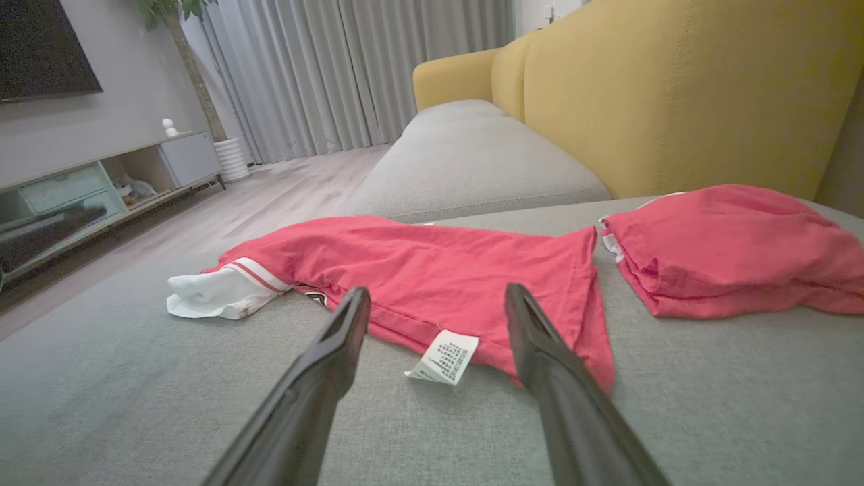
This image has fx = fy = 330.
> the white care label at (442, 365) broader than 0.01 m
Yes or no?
Yes
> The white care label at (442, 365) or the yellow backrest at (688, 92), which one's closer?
white care label
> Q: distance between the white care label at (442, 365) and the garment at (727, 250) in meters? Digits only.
0.214
